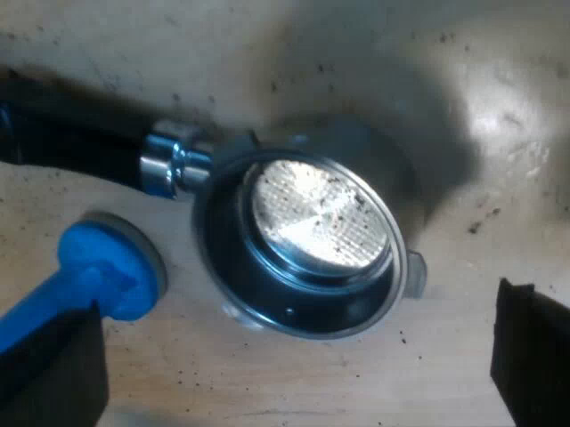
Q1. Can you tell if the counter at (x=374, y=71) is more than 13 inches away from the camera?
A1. no

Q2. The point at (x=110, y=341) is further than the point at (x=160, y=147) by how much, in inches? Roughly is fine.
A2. 5

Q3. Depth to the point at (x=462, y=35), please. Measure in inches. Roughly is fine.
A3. 5

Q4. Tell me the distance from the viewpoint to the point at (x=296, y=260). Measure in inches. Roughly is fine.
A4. 6

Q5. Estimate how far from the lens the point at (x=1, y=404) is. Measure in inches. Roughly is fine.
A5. 3

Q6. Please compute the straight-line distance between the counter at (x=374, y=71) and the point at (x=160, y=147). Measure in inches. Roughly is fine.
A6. 3

